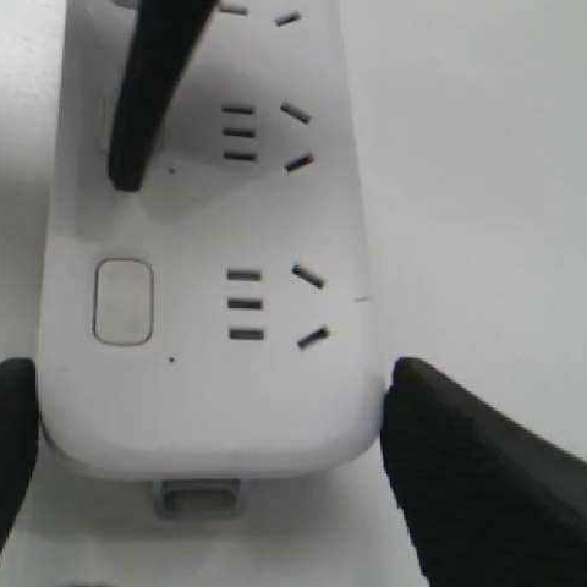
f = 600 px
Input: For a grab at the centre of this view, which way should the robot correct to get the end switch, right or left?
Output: left
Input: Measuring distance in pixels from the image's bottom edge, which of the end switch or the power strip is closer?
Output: the power strip
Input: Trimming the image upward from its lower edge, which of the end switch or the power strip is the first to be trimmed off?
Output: the power strip
